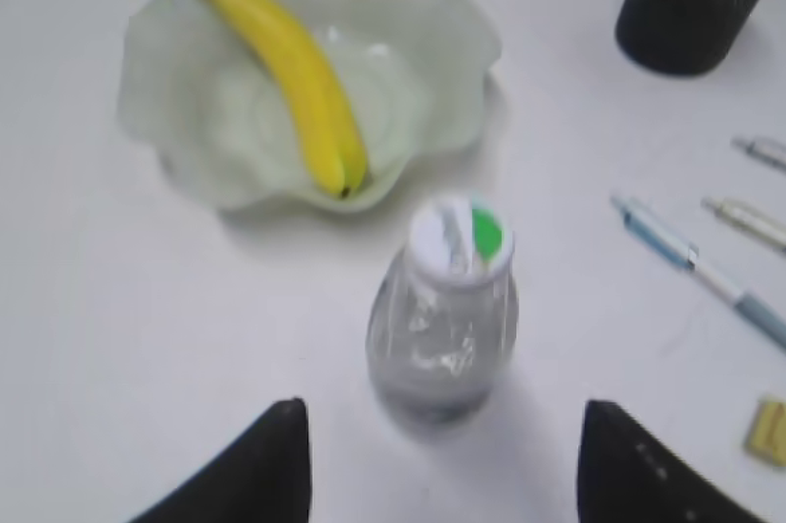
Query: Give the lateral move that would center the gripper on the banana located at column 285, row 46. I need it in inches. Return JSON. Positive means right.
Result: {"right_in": -3.5}
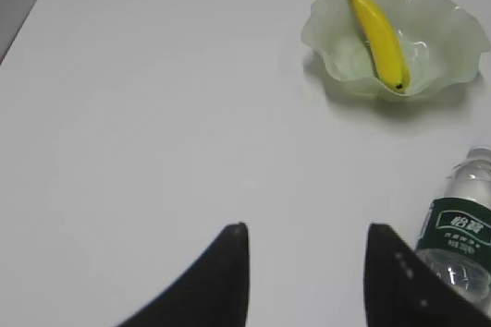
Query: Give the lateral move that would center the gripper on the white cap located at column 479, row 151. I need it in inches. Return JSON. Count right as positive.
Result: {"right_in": 6.5}
